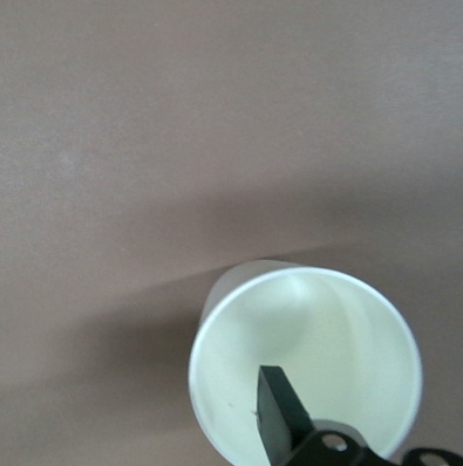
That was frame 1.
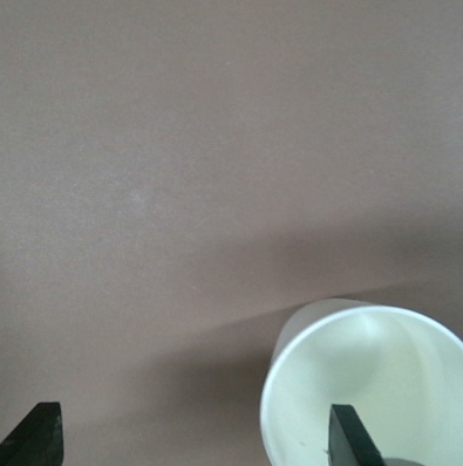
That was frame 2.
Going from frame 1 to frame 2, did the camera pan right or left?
Left
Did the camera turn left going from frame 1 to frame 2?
Yes
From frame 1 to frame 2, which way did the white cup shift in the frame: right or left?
Right
